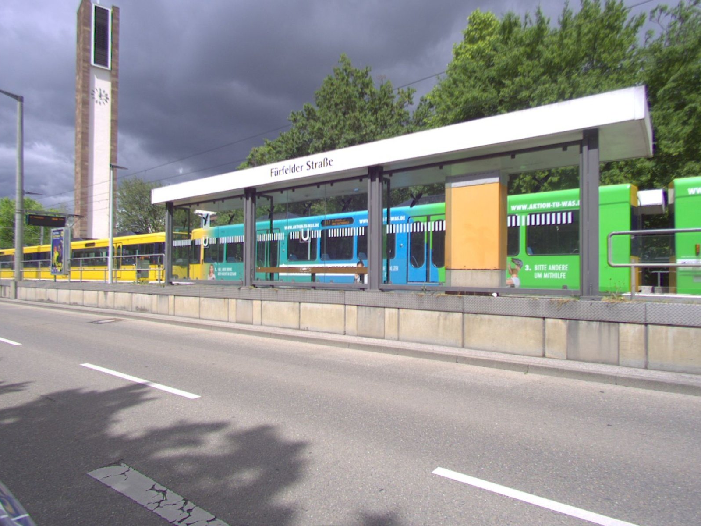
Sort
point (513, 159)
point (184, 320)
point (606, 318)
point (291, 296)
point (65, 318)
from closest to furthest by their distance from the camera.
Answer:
point (606, 318) < point (513, 159) < point (291, 296) < point (184, 320) < point (65, 318)

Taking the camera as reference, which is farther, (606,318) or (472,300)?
(472,300)

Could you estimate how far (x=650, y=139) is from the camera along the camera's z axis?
6.71 meters

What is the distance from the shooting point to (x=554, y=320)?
249 inches

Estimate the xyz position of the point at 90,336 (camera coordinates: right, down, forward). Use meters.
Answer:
(-5.76, 1.58, 9.40)

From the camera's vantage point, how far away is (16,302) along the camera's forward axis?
18.4 m

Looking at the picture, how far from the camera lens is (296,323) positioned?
923 centimetres

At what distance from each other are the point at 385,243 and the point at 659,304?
417 cm

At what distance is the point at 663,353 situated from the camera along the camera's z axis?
5.56m

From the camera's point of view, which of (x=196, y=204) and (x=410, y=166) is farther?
(x=196, y=204)

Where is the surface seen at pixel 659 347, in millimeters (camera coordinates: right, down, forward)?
(3832, 1018, 5618)

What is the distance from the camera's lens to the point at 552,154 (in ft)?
24.8

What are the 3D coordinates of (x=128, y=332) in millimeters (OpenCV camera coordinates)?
(-5146, 1563, 9915)

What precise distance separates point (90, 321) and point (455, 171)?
10.6 meters

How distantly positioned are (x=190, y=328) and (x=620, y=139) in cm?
920

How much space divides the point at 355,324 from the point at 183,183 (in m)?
6.54

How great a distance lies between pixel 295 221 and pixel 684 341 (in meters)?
13.2

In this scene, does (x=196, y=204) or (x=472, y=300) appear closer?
(x=472, y=300)

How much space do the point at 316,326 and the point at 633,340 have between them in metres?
5.34

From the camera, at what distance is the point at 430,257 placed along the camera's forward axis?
1349 cm

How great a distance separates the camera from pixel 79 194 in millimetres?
53945

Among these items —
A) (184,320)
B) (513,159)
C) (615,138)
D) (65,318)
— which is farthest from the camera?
(65,318)

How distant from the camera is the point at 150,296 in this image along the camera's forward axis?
12.8 metres
